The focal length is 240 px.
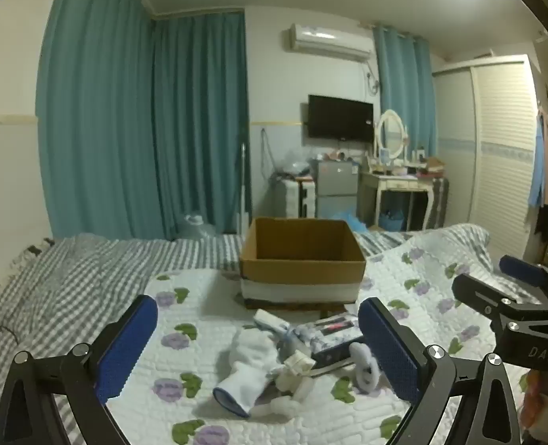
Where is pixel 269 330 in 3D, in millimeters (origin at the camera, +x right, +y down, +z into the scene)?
(-4, 151, 320)

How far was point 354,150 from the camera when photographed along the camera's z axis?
232.9 centimetres

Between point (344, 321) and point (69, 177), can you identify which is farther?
point (69, 177)

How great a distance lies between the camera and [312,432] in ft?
0.651

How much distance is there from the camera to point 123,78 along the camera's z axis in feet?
4.040

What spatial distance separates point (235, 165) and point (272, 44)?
51.56 inches

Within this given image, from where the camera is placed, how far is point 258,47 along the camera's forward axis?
1.932 meters

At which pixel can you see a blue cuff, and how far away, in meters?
(248, 371), 0.265 meters

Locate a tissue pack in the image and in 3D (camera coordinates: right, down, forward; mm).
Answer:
[331,338], at (81, 155, 298)

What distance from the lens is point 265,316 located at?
327 millimetres

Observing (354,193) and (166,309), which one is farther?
(354,193)

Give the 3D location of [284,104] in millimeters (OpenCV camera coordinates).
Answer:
(117, -1113, 2131)

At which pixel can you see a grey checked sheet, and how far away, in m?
(59, 280), 0.374 m

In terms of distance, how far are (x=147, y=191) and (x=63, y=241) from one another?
51.20 inches

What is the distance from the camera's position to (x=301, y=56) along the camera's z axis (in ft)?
6.566

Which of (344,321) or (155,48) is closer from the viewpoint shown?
(344,321)

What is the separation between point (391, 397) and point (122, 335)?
32.6 centimetres

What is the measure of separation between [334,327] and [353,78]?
8.414 ft

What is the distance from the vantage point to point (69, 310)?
0.300m

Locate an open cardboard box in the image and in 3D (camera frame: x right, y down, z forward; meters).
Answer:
[301,263], at (0.045, 0.066, 0.388)

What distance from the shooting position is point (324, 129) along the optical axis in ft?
7.196
